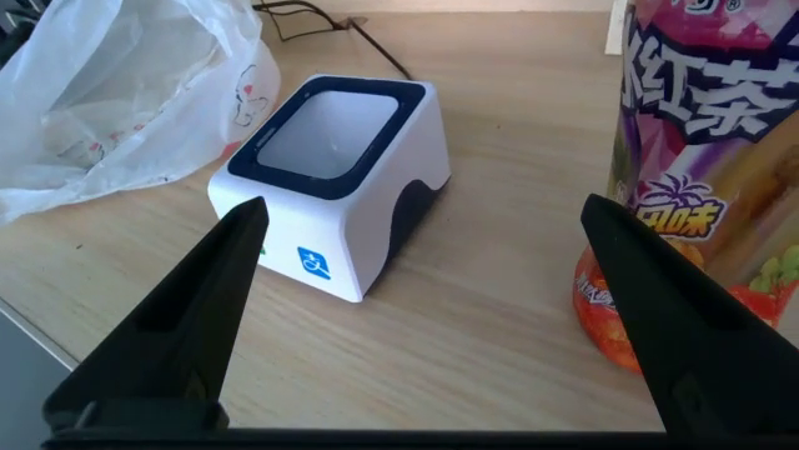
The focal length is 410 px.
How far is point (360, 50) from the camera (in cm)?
44.3
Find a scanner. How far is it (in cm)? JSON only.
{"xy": [331, 181], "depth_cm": 18.9}
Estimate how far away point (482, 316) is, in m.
0.19
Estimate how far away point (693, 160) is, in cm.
9.7
